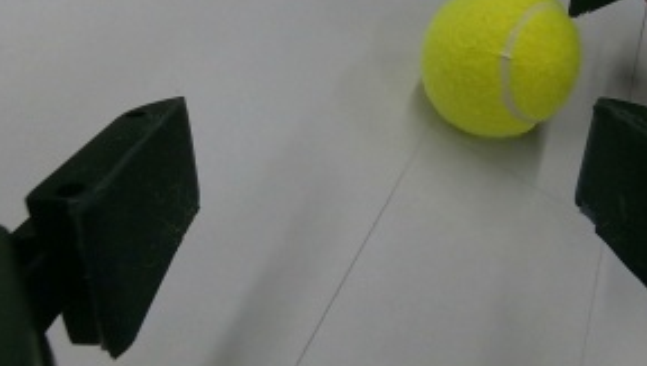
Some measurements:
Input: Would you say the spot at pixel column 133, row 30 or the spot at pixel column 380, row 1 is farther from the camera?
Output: The spot at pixel column 380, row 1 is the farther one.
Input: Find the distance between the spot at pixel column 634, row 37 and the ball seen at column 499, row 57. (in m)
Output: ~0.201 m
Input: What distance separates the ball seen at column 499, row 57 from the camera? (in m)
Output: The camera is 0.178 m from the ball seen at column 499, row 57.
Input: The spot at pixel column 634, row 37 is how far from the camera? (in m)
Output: Looks like 0.309 m.
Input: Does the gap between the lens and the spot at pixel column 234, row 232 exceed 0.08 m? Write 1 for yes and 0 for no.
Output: 1
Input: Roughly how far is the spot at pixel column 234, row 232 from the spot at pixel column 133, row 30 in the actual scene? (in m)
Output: I'd say 0.107 m.
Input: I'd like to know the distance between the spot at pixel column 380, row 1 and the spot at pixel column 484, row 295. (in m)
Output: Estimated: 0.171 m.
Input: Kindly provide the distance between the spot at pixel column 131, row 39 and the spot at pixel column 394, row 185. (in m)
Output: About 0.129 m, straight-line.
